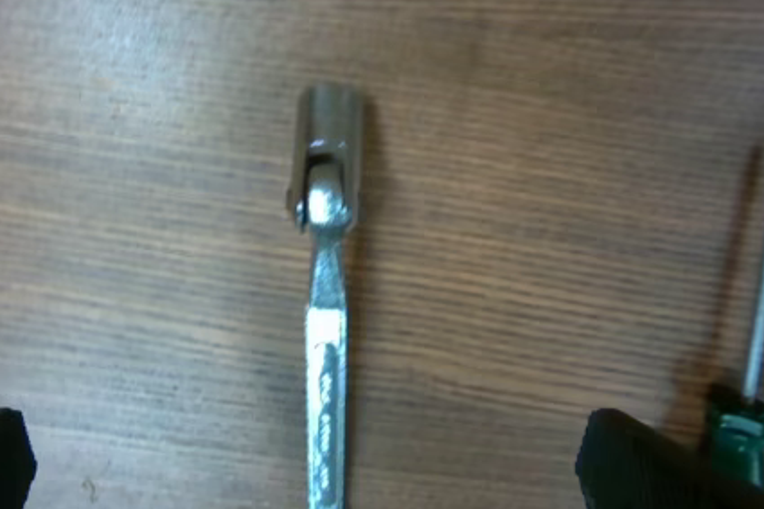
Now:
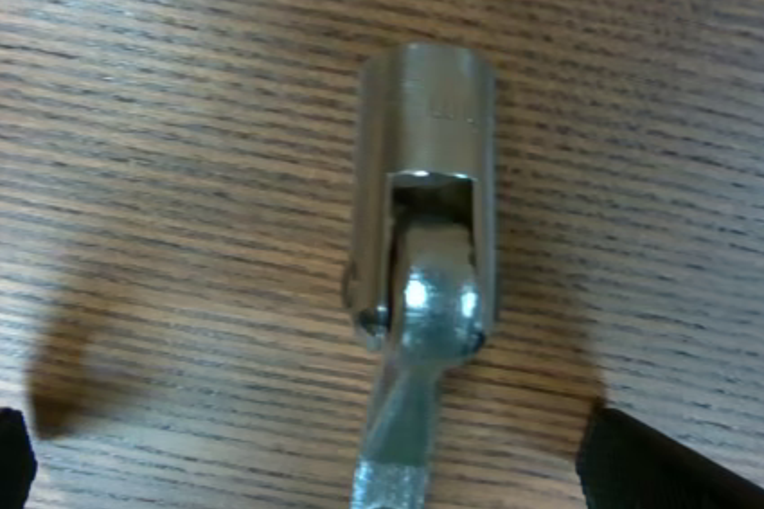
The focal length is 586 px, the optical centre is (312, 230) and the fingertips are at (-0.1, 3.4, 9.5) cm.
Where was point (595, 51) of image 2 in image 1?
[421, 86]
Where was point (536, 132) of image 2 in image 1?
[396, 131]
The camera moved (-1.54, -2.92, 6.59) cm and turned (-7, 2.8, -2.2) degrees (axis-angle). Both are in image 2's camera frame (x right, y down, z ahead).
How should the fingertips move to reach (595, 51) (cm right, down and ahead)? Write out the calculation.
Match in image 1: (421, 86)
Lens distortion: small
With the camera's turn undone = (421, 86) rotated by (7, -2.8, 2.2) degrees = (402, 13)
Parallax in x = 402 - 595 = -193 px
Pixels from centre = 402 - 312 = 90 px
Depth = (focal length × move right - pixels from centre × move ahead) / parallax = (586 × (-1.54) - 90 × 6.59) / (-193) = (-902.44 - 593.1) / (-193) = -1495.54 / (-193) = 7.7 cm
Right of the camera = (x - centre x) × depth / focal length = (595 - 312) × 7.7 / 586 = 3.7 cm
Down from the camera = (y - centre y) × depth / focal length = (51 - 230) × 7.7 / 586 = -2.4 cm
Offset = (right, down, depth) - fingertips = (3.7, -2.4, 7.7) - (-0.1, 3.4, 9.5) = (3.8, -5.8, -1.8) cm
Between the fingers? no
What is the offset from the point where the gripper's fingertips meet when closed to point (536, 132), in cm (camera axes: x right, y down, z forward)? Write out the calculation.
Match in image 1: (396, 131)
Lens distortion: small
With the camera's turn undone = (396, 131) rotated by (7, -2.8, 2.2) degrees = (374, 59)
Parallax in x = 374 - 536 = -162 px
Pixels from centre = 374 - 312 = 62 px
Depth = (focal length × move right - pixels from centre × move ahead) / parallax = (586 × (-1.54) - 62 × 6.59) / (-162) = (-902.44 - 408.58) / (-162) = -1311.02 / (-162) = 8.1 cm
Right of the camera = (x - centre x) × depth / focal length = (536 - 312) × 8.1 / 586 = 3.1 cm
Down from the camera = (y - centre y) × depth / focal length = (132 - 230) × 8.1 / 586 = -1.4 cm
Offset = (right, down, depth) - fingertips = (3.1, -1.4, 8.1) - (-0.1, 3.4, 9.5) = (3.2, -4.8, -1.4) cm
Between the fingers? no
